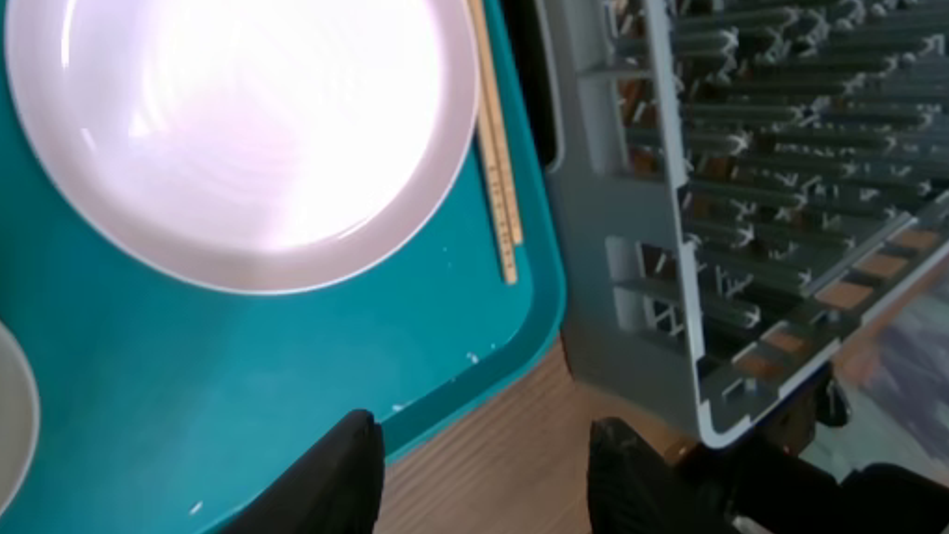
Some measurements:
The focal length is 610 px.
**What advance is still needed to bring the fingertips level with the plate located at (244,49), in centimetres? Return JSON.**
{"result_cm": 19.1}

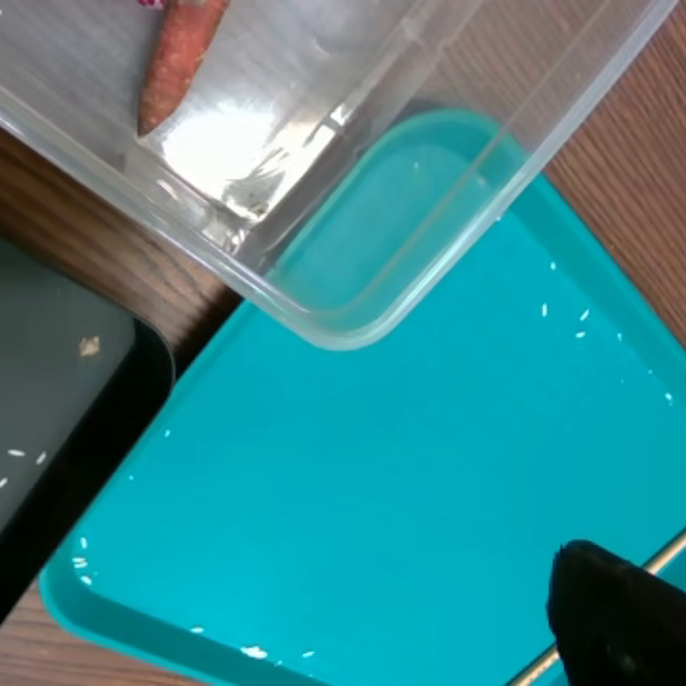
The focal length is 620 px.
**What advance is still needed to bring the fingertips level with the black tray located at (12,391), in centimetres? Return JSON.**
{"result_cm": 15.0}

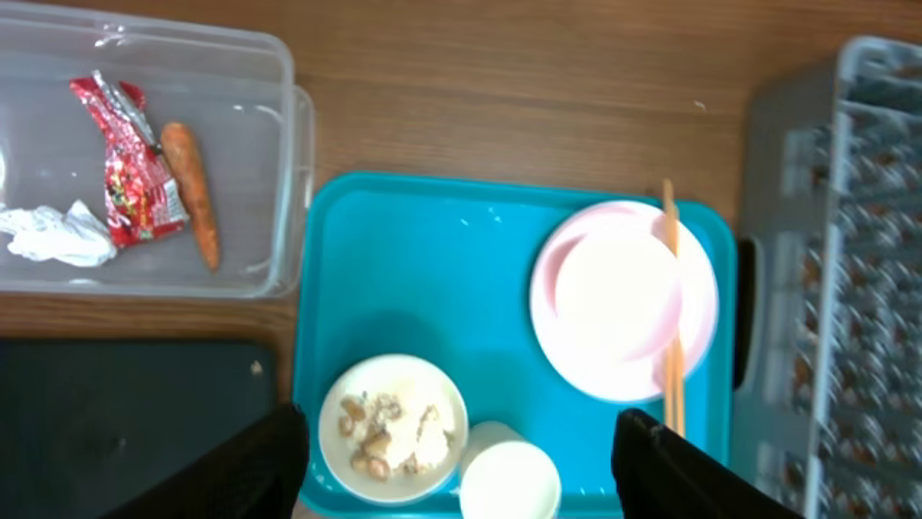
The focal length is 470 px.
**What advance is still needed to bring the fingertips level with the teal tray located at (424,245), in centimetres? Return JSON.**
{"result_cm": 32.5}

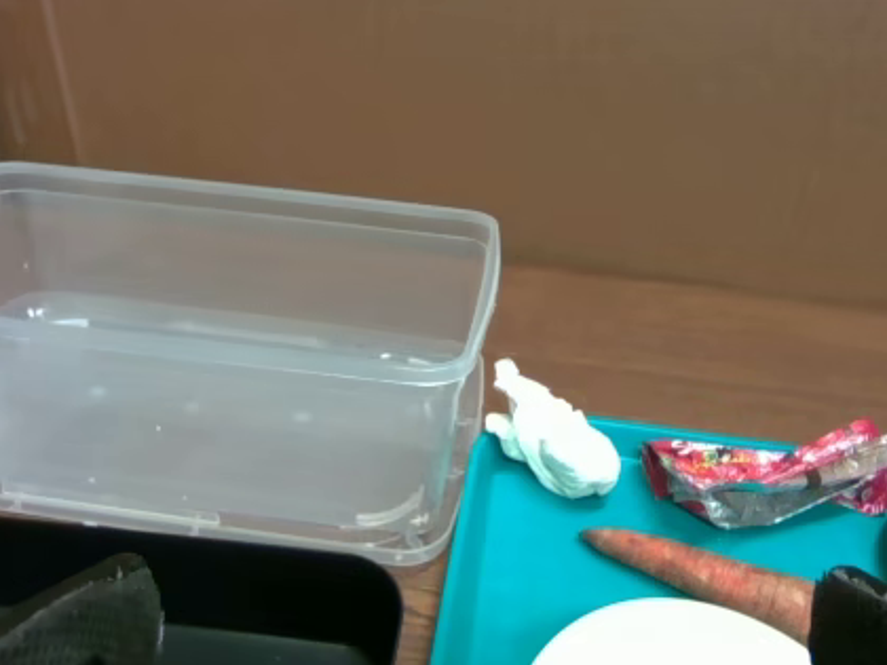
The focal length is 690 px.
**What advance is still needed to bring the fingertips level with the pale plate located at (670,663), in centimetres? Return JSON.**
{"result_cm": 9.1}

